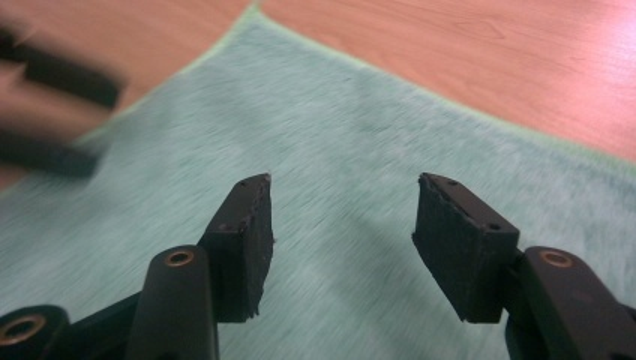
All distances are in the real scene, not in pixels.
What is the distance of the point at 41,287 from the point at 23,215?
0.045 meters

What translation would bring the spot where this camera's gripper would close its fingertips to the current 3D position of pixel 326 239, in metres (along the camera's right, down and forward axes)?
(-0.005, 0.018, 0.024)

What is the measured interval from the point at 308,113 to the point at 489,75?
10.3 centimetres

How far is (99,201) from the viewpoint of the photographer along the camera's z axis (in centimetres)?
16.0

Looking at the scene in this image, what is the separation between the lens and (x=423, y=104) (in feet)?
0.569

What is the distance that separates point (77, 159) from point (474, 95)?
191 millimetres

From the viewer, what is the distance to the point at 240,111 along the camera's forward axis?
0.185 m

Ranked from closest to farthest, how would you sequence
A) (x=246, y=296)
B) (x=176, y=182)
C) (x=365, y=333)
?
(x=246, y=296), (x=365, y=333), (x=176, y=182)

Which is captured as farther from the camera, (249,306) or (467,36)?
(467,36)

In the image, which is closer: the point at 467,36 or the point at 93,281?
the point at 93,281

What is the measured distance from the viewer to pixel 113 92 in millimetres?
167

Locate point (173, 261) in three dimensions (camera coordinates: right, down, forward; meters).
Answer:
(-0.029, 0.017, 0.066)

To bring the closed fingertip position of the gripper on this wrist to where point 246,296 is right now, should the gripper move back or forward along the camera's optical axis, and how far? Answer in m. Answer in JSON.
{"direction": "back", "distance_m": 0.040}

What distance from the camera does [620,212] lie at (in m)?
0.130

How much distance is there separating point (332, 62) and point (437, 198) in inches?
5.48

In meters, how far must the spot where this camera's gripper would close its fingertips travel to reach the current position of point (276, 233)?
0.042

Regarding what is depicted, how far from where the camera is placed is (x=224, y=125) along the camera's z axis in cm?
18.0

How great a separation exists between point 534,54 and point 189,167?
7.96 inches

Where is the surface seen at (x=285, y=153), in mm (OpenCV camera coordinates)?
(-16, -13, 164)

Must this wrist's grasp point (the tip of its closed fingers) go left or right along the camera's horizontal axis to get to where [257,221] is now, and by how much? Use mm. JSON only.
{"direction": "left", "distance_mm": 24}

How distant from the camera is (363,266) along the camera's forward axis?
5.06 inches

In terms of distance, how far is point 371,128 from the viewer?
0.550 ft

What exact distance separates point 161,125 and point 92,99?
34 mm

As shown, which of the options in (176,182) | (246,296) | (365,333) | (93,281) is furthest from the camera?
(176,182)

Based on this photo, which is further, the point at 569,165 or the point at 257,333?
the point at 569,165

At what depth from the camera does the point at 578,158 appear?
0.145 m

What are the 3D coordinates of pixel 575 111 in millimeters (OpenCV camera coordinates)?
(128, -34, 160)
